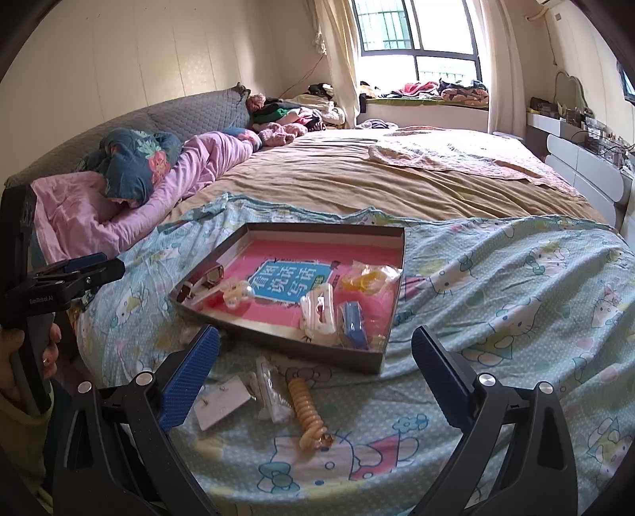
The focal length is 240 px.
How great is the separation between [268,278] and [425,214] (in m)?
0.331

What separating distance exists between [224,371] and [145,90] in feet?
6.719

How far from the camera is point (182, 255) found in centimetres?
49.6

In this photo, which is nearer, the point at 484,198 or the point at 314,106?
the point at 484,198

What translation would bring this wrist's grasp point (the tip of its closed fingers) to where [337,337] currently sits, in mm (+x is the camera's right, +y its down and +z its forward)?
(22, 40, 108)

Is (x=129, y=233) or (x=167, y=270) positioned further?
(x=129, y=233)

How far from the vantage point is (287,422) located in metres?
0.186

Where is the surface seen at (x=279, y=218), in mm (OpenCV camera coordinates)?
(-81, -97, 540)

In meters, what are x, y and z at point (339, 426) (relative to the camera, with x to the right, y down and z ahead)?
(0.022, 0.144, 0.177)

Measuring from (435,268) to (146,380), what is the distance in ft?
1.115

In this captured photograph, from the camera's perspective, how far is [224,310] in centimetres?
31.9

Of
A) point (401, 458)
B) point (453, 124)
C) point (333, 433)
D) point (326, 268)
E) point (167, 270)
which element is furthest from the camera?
point (453, 124)

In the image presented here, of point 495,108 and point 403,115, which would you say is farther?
point 403,115

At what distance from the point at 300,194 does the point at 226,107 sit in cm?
170.2

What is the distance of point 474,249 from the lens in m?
0.301

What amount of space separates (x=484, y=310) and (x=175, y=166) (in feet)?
3.372

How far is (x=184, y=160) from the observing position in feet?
2.726

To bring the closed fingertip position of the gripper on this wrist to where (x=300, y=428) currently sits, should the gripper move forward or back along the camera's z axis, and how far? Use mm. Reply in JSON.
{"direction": "forward", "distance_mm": 50}

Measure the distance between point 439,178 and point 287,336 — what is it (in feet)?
1.966

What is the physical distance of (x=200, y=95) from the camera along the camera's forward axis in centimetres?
155.7

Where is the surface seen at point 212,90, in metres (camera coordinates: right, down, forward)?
(-0.953, -1.600, 1.708)

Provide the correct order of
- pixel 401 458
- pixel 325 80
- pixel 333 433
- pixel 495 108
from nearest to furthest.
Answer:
1. pixel 401 458
2. pixel 333 433
3. pixel 495 108
4. pixel 325 80

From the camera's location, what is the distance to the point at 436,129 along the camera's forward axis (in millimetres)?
1274

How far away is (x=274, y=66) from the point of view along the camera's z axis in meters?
2.274

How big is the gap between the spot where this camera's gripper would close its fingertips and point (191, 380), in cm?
7.1

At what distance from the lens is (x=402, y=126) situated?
2306 millimetres

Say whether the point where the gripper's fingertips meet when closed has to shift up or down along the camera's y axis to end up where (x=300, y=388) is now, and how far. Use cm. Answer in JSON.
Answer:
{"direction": "down", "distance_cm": 8.1}
